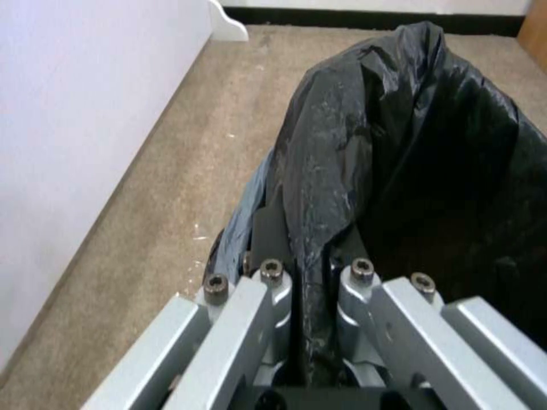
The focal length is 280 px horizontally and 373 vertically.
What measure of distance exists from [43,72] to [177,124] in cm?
32.9

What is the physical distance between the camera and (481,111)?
0.541ft

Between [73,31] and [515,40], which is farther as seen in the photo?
[515,40]

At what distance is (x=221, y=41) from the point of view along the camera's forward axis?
1000 mm

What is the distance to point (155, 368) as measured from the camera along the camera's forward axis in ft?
0.212

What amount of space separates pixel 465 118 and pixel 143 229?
21.45 inches

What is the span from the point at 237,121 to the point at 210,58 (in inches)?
11.81

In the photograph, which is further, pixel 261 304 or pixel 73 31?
pixel 73 31

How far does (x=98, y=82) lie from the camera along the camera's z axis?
52.7 centimetres

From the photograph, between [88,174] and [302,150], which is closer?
[302,150]

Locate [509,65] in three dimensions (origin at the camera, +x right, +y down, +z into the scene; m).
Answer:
(0.747, -0.332, 0.865)

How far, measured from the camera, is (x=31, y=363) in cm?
42.0

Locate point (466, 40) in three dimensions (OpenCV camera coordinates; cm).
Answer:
(68.4, -43.7, 96.4)

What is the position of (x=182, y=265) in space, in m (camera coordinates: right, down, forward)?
(-0.165, 0.083, 0.507)

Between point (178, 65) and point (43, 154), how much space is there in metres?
0.451

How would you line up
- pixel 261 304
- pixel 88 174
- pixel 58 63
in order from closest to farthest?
pixel 261 304
pixel 58 63
pixel 88 174

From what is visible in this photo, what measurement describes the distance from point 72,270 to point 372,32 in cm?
104.4

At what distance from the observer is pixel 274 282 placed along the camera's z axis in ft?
0.308

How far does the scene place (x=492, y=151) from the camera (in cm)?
17.2

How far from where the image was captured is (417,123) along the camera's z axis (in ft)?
0.533

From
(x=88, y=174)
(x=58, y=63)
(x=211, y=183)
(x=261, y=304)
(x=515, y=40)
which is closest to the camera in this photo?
(x=261, y=304)

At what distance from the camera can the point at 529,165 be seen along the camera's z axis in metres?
0.166

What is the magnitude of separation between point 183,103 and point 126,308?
1.558 feet
